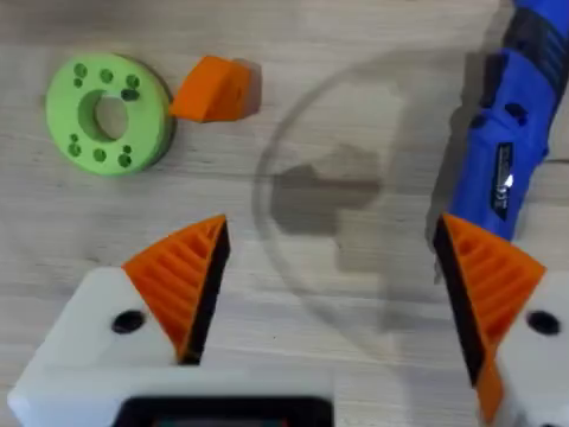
The screwdriver at pixel (519,131) is at a depth of 26.7 cm.
The Euclidean distance from the spot at (311,272) to the screwdriver at pixel (519,131) measures 18.5 cm.
The spot at (87,74) is at a depth of 32.3 cm.
Measured from the camera, the spot at (562,204) is 31.1 cm away.
The estimated depth of the spot at (420,57) from the camera is 30.4 cm.
The direct distance between the spot at (420,57) and the spot at (562,204) works out to 15.5 cm.
The spot at (403,380) lies at roughly 36.2 cm from the camera.
From the spot at (403,380) to the spot at (0,27) it is 42.1 cm.
